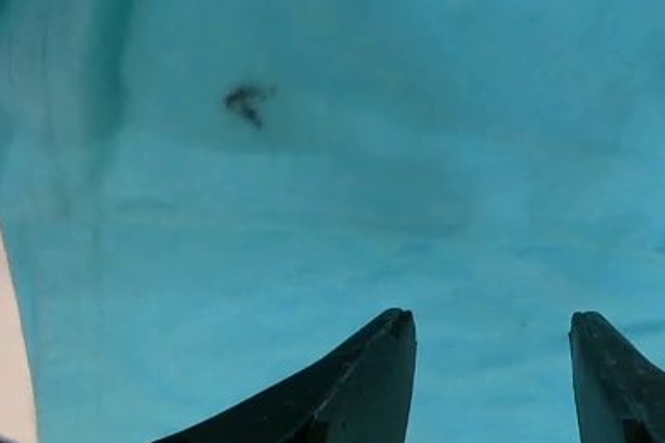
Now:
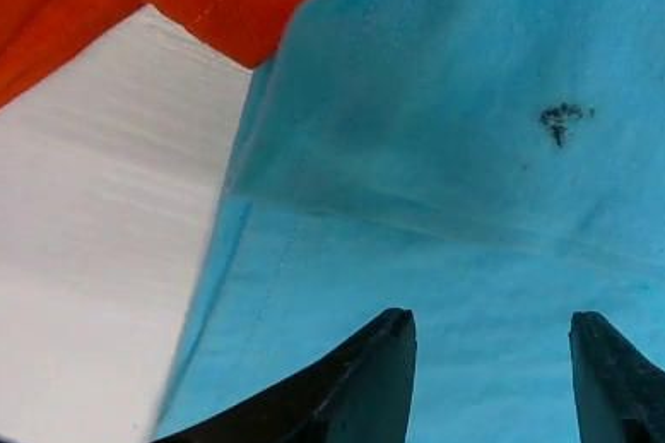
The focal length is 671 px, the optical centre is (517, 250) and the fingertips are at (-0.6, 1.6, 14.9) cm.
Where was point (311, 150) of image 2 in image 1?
[34, 167]
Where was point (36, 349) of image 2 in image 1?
out of view
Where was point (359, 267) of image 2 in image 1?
[149, 267]
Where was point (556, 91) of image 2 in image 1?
[229, 78]
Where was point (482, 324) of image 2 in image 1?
[284, 304]
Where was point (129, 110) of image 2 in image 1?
out of view
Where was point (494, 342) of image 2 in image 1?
[304, 320]
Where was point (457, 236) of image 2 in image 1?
[219, 225]
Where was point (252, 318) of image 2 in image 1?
[71, 327]
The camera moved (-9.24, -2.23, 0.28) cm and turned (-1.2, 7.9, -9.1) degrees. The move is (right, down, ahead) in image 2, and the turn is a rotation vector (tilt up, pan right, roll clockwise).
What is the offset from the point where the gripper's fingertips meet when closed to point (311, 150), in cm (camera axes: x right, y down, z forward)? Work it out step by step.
Match in image 1: (34, 167)
Lens distortion: small
Corrected for the turn = (34, 167) rotated by (1.2, -7.9, 9.1) degrees = (-101, 49)
Shift in x = -101 − 311 = -412 px
Pixels from centre = -101 − 517 = -618 px
Depth = (focal length × move right − pixels from centre × move ahead) / shift = (671 × (-9.24) − (-618) × 0.28) / (-412) = (-6200.04 − (-173.04)) / (-412) = -6027 / (-412) = 14.6 cm
Right of the camera = (x − centre x) × depth / focal length = (311 − 517) × 14.6 / 671 = -4.5 cm
Down from the camera = (y − centre y) × depth / focal length = (150 − 250) × 14.6 / 671 = -2.2 cm
From the fingertips = (right, down, depth) − fingertips = (-4.5, -2.2, 14.6) − (-0.6, 1.6, 14.9) = (-3.9, -3.8, -0.3) cm
Would closing now pinch that exact spot? no
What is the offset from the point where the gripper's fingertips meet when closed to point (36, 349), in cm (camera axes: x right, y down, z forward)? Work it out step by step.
Match in image 1: out of view, so can't triangulate
Depth by eye ≈ 17.6 cm
Right of the camera ≈ -12.8 cm
Down from the camera ≈ 2.6 cm
From the fingertips = (right, down, depth) − fingertips = (-12.8, 2.6, 17.6) − (-0.6, 1.6, 14.9) = (-12.2, 1.0, 2.7) cm
Would closing now pinch that exact spot? no
